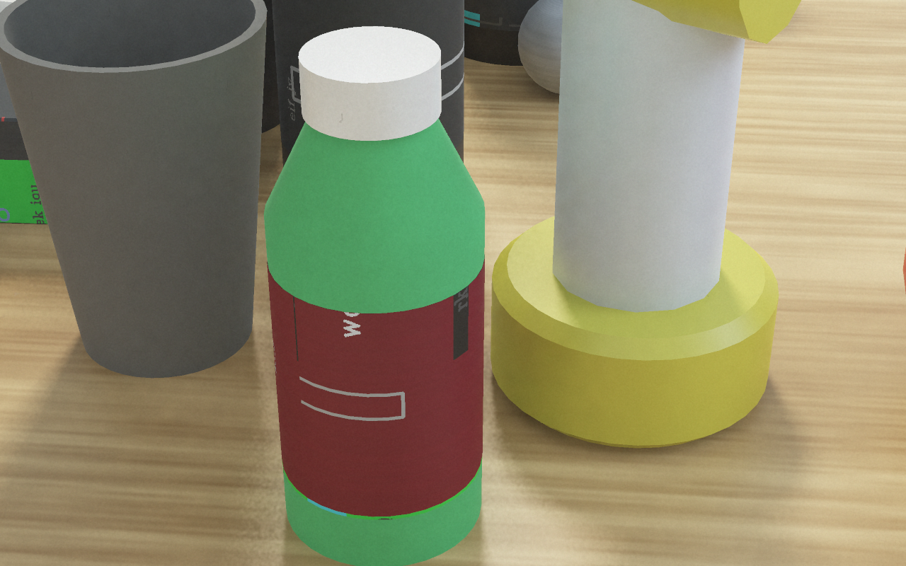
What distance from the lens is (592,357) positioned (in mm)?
385

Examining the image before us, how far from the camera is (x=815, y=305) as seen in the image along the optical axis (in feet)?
1.513

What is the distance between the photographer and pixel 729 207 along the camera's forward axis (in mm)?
514

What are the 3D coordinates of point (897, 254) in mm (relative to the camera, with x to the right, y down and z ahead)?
(143, -9, 487)

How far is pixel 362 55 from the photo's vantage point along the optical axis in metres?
0.319

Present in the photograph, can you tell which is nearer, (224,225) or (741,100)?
(224,225)

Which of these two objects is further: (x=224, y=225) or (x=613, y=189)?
(x=224, y=225)

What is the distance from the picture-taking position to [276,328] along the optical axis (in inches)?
13.54

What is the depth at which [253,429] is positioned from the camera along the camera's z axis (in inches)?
16.09

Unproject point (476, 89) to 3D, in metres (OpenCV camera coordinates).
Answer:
(0.009, -0.076, 0.595)

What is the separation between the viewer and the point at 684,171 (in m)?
0.373

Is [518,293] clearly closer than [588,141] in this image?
No

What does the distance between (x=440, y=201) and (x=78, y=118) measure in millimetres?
109

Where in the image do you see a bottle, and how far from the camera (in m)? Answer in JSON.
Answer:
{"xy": [377, 306], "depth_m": 0.324}

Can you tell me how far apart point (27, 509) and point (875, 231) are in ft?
0.929

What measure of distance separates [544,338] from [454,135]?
142 mm

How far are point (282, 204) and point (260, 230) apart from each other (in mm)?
175

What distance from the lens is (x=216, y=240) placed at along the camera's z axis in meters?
0.410
